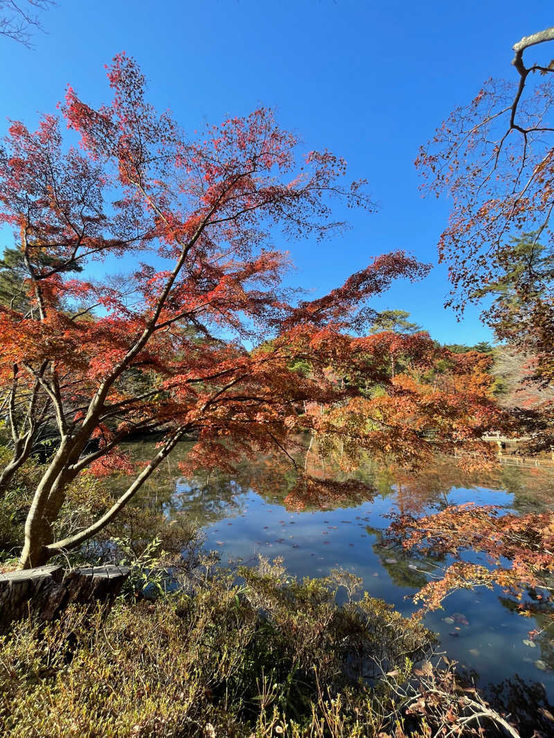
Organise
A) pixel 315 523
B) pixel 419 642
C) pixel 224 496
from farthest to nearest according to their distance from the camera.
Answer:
pixel 224 496, pixel 315 523, pixel 419 642

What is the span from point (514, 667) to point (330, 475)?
973 cm

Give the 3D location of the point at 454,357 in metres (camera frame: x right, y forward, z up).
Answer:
(5.62, 9.02, 0.36)

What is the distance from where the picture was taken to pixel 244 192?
156 inches

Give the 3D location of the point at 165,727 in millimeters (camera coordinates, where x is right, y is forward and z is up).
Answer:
(-648, 1650, -2079)

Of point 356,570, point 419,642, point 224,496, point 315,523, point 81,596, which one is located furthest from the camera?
point 224,496

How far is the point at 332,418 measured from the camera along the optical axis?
4188 millimetres

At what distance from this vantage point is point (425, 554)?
681 centimetres

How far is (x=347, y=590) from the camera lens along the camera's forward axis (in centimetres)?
499

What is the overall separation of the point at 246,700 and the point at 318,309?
4731 mm

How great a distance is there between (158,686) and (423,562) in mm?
6633

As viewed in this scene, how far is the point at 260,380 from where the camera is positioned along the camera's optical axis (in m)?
4.66

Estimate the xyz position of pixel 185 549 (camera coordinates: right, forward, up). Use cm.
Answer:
(-204, 640, -405)

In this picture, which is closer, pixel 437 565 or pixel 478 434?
pixel 478 434

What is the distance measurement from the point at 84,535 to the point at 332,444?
3761mm

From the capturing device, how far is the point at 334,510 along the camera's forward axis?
9727 millimetres

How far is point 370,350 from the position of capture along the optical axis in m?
4.17

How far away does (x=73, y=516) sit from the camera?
18.4 feet

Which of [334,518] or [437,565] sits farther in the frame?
[334,518]

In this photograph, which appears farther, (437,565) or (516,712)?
(437,565)

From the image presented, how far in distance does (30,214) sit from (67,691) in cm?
631

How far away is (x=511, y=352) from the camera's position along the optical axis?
12641 millimetres

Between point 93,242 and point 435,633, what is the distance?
8.79 m
